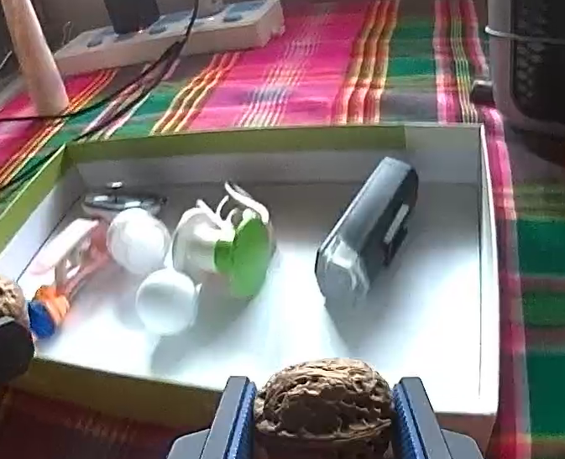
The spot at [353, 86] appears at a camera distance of 35.2 centimeters.
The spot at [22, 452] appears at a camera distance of 17.9 centimeters.
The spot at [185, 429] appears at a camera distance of 17.4 centimeters.
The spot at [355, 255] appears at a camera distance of 18.9 centimeters.
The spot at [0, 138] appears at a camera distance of 43.0 centimeters.
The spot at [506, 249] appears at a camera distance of 21.0 centimeters.
